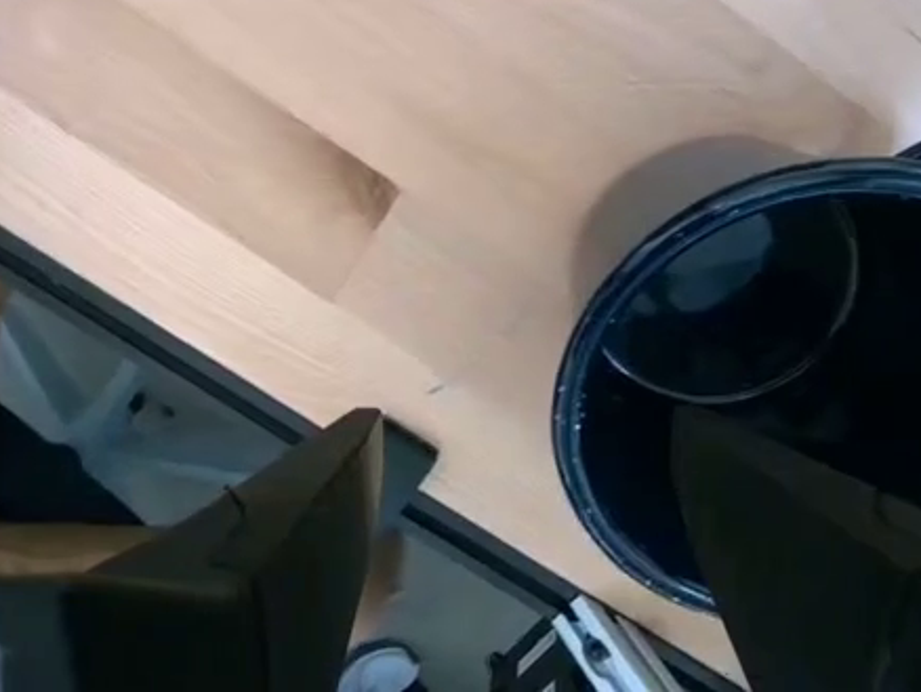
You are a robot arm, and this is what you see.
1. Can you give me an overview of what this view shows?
A pale wooden surface with a dark edge fills much of the view, seen from above at an angle. A dark, glossy round container sits on it at the right, with dark gripper fingers reaching in from the bottom. Beyond the edge, the floor and some blurry items can be seen.
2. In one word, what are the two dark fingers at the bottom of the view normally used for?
Gripping
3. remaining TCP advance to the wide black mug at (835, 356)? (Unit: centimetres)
9.2
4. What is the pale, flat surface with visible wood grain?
A wooden tabletop
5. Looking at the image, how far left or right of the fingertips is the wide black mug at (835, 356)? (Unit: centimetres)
10.3 to the right
